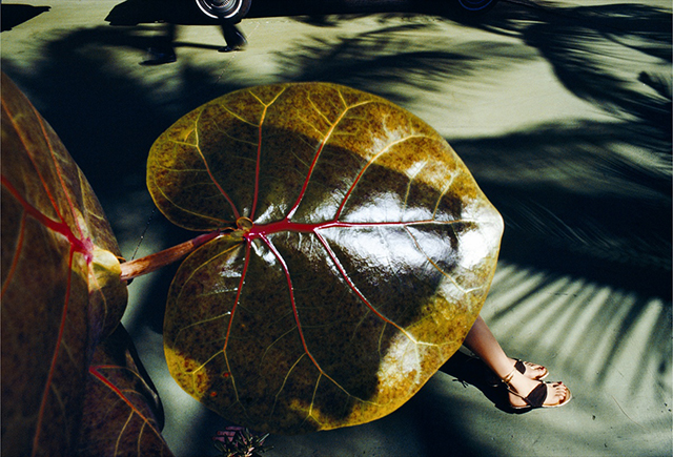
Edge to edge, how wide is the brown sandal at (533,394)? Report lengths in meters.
0.100
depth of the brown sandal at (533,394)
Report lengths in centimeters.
155.5
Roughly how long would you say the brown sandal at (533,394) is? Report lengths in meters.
0.230
